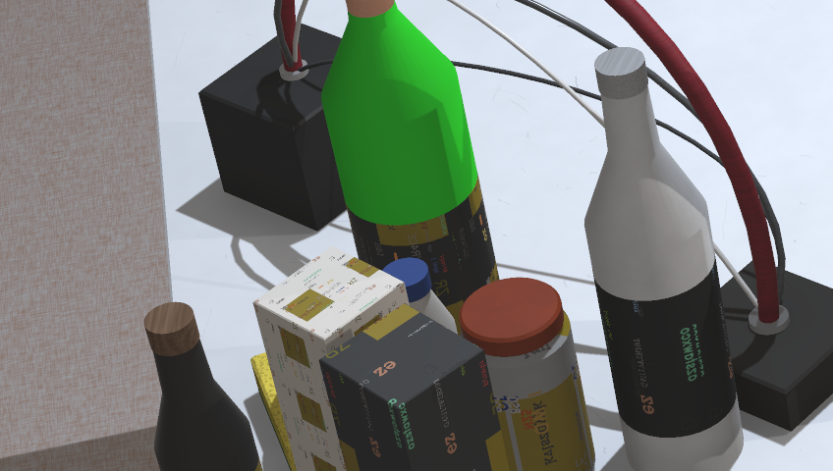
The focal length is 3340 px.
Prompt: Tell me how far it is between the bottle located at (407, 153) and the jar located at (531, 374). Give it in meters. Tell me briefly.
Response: About 0.16 metres.

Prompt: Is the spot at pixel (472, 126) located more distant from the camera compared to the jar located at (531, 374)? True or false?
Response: True.

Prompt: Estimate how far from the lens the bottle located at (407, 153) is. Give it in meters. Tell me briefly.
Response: 2.09 metres or so.

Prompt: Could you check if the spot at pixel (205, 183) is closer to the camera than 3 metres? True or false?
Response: True.

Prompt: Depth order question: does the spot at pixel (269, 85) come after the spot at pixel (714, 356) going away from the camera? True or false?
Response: True.

